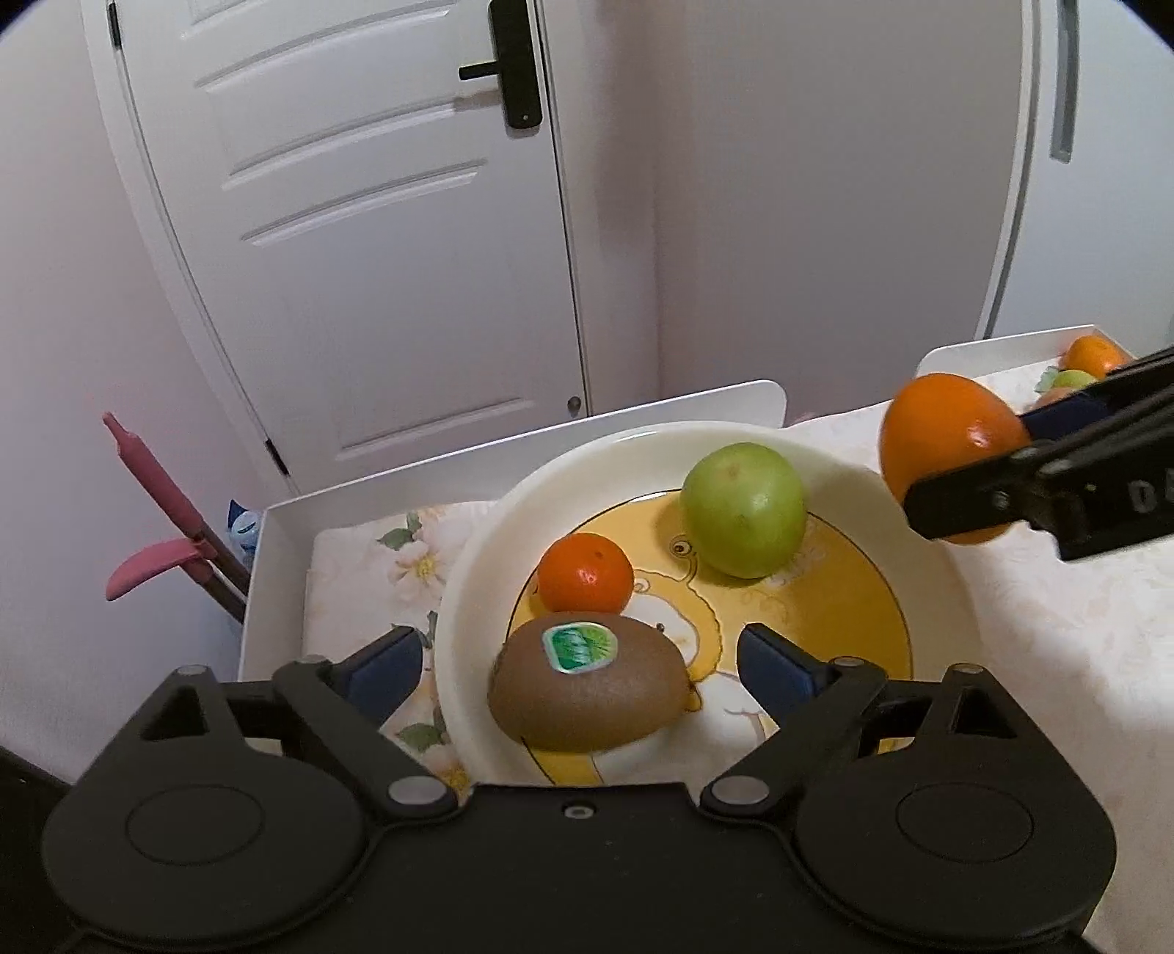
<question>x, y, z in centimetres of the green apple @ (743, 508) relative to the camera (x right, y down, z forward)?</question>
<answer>(5.9, 0.0, 19.3)</answer>
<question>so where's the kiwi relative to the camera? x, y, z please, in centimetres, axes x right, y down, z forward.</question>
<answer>(-0.2, 5.1, 15.8)</answer>
